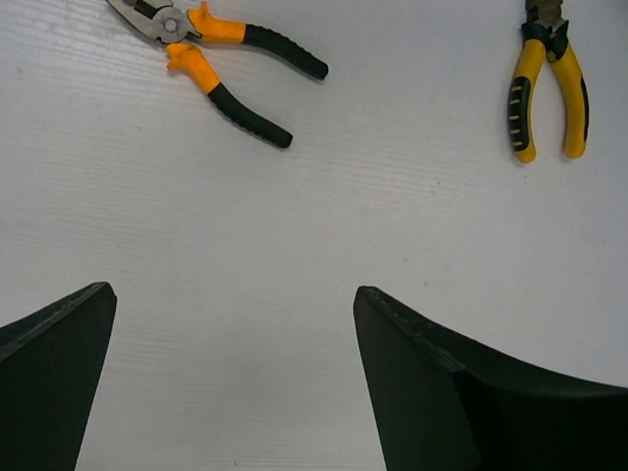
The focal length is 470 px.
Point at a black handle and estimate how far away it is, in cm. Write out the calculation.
Pixel: (262, 38)
Endpoints: (245, 31), (327, 70)
Apparent size = sqrt((327 - 245)^2 + (70 - 31)^2) = 91 px
True size: about 5.8 cm
Depth = focal length * true size / apparent size = 470 * 5.8 / 91 = 30.0 cm
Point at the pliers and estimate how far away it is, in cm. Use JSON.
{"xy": [143, 8], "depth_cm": 27.1}
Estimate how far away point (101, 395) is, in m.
0.312
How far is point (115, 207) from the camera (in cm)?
29.5
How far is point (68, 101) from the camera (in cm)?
28.1
